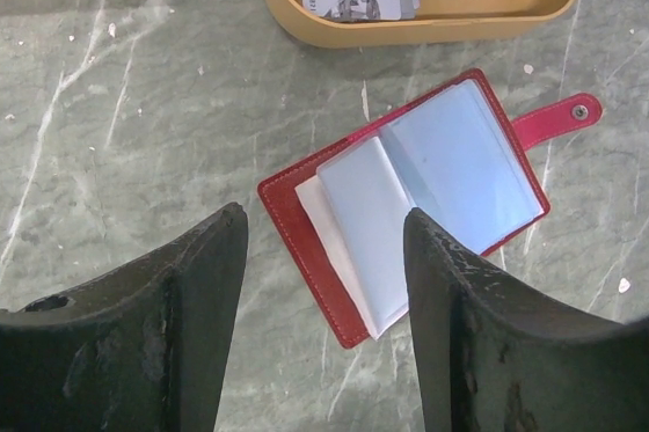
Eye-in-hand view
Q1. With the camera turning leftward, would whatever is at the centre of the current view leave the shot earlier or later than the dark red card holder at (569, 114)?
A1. later

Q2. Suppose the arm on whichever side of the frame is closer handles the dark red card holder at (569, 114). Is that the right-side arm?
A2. yes

